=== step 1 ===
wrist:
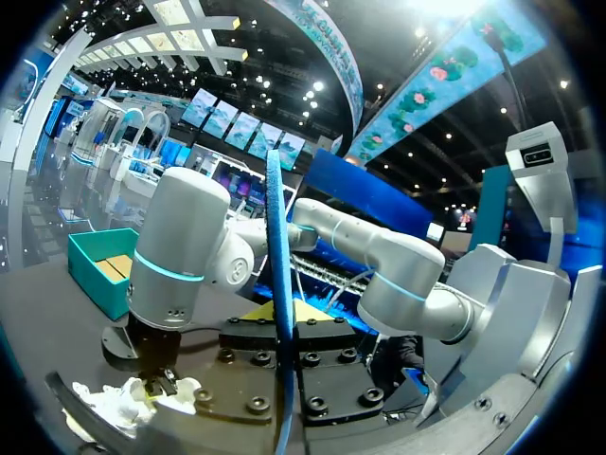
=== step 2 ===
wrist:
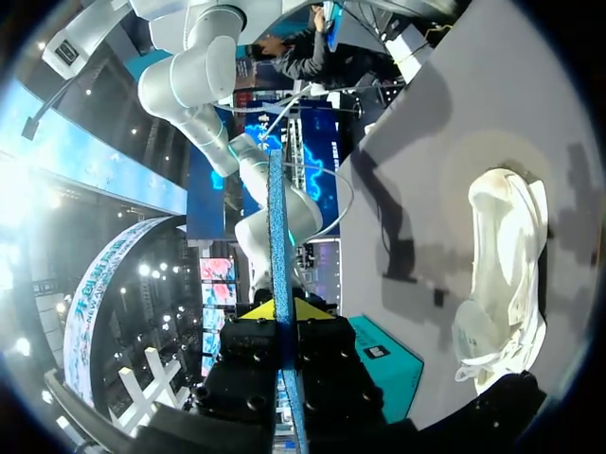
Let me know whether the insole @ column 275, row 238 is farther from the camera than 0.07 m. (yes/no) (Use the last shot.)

yes

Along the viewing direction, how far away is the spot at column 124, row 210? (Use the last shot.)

3.76 m

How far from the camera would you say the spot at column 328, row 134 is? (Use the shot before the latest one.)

6.29 m

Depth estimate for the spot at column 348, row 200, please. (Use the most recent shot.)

0.79 m

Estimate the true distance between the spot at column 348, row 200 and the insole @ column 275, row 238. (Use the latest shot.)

0.75 m

